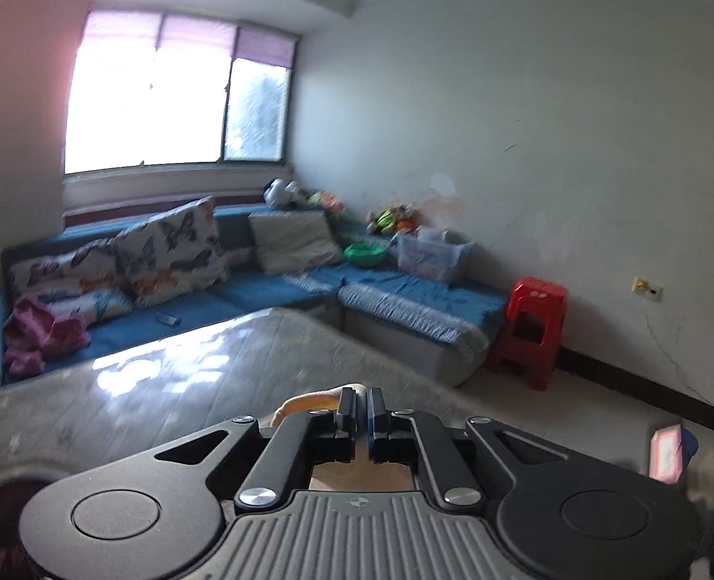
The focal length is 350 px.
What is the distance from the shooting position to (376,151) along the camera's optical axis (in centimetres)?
257.3

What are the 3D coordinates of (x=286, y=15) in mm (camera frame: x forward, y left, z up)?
(2414, 636, 2501)

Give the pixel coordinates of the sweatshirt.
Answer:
(312, 400)

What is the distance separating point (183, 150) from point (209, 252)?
1.311 m

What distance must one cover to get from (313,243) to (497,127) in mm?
1452

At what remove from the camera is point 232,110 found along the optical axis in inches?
107.79

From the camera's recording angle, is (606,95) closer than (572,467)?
No

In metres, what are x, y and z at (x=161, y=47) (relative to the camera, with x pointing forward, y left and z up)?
(1.995, 1.571, 1.993)

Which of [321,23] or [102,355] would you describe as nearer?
[102,355]

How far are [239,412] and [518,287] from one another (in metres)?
1.648

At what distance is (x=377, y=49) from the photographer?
2.360 metres

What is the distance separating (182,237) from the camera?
1.747 metres

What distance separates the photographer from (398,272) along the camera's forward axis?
2.195 metres

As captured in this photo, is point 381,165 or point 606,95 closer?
point 606,95

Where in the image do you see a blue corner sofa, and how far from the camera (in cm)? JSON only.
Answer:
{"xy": [274, 291], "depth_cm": 183.7}

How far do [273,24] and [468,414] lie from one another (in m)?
3.565

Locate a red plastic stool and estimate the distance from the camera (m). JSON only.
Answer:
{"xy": [531, 331], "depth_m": 1.760}

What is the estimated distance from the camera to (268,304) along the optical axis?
5.449 ft

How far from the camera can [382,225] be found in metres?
2.466

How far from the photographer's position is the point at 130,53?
6.007 ft
